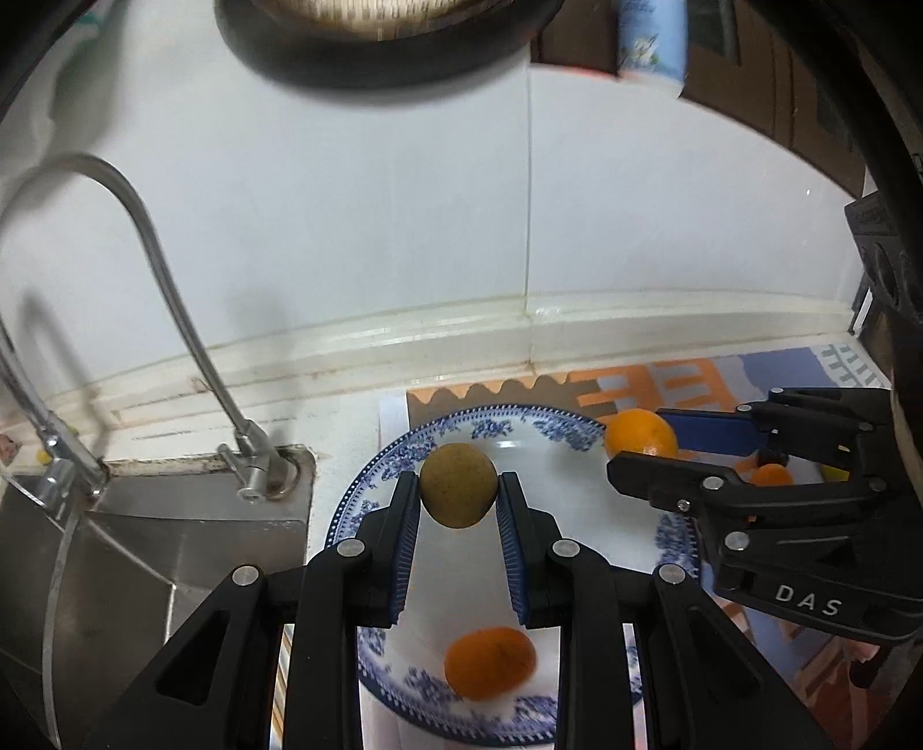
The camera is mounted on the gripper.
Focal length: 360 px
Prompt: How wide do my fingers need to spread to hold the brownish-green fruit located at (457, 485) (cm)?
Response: Around 2.6 cm.

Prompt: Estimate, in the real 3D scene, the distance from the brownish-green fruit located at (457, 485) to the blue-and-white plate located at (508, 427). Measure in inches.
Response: Around 5.6 in.

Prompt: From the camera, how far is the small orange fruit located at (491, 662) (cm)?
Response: Around 11.2 cm.

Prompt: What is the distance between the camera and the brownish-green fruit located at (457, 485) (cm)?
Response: Around 10.8 cm.

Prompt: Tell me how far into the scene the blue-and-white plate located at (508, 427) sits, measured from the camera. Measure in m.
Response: Around 0.245 m.

